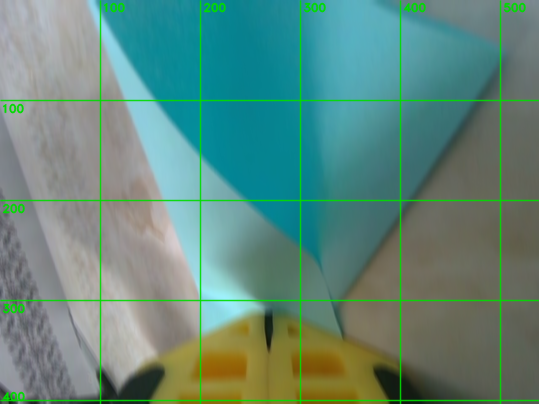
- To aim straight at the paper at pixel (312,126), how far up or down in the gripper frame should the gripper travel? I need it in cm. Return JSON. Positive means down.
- {"down_cm": -6}
